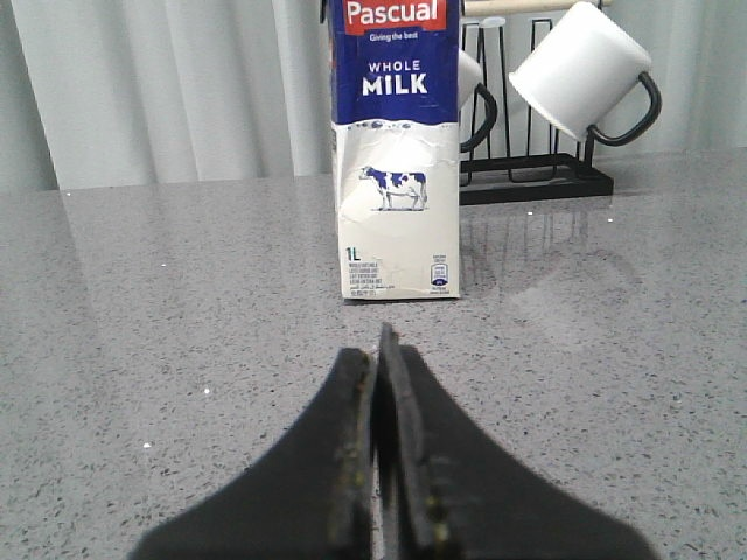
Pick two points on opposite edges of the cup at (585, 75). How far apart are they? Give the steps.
Real span ~ 11.7 cm
Edge pixels: (544, 38), (644, 129)
Apparent span = sqrt((644 - 544)**2 + (129 - 38)**2) = 135 px
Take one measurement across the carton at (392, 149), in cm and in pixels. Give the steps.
Real span ~ 7.1 cm
Edge pixels: (333, 149), (458, 149)
Apparent span = 458 - 333 = 125 px
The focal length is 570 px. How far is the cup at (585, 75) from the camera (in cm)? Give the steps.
Distance from the camera = focal length * real span / apparent span = 570 * 11.7 / 135 = 49.4 cm
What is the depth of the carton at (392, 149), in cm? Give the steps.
Distance from the camera = focal length * real span / apparent span = 570 * 7.1 / 125 = 32.4 cm
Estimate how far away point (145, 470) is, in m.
0.238
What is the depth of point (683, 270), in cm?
38.6
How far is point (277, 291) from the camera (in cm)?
39.4
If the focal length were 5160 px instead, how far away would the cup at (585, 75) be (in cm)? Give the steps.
Distance from the camera = focal length * real span / apparent span = 5160 * 11.7 / 135 = 447.2 cm
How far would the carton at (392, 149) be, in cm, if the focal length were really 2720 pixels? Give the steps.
Distance from the camera = focal length * real span / apparent span = 2720 * 7.1 / 125 = 154.5 cm
